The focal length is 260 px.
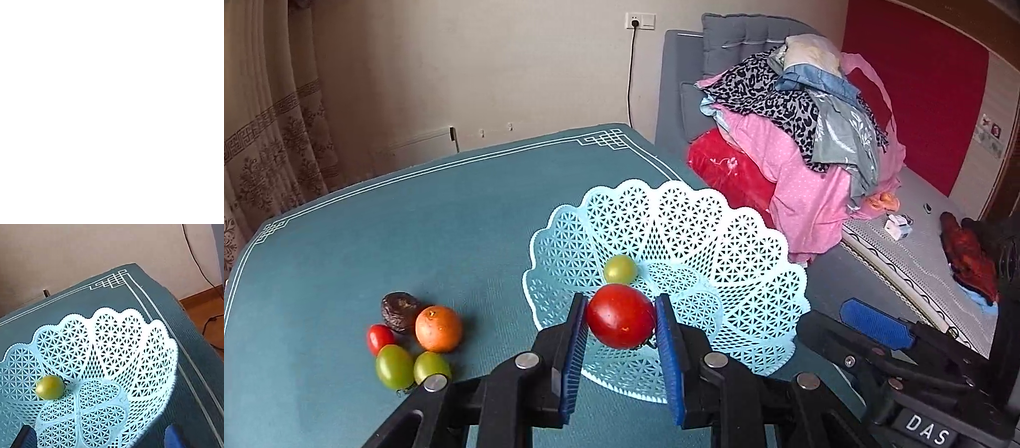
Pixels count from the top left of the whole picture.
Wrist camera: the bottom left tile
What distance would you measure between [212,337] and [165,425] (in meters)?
1.319

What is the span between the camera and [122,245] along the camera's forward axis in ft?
4.819

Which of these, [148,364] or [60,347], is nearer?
[148,364]

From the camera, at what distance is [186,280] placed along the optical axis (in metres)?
1.650

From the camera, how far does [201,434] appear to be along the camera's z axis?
19.7 cm

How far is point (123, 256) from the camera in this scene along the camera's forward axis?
4.919 feet

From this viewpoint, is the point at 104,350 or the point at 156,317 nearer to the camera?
the point at 104,350

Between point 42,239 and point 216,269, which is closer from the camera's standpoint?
point 42,239

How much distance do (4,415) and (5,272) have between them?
1.322 m

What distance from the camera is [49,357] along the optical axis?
1.014ft

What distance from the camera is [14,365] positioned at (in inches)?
11.54

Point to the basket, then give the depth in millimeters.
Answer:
(124, 346), 281 millimeters

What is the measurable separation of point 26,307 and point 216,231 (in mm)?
1373

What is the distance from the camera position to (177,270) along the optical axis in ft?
5.267

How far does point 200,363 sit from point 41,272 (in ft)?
4.394

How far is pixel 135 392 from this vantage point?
0.807 feet

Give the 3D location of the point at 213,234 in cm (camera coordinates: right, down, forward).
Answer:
(66.3, -67.7, 150.8)

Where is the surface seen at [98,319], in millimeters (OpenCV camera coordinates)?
(-16, -20, 299)
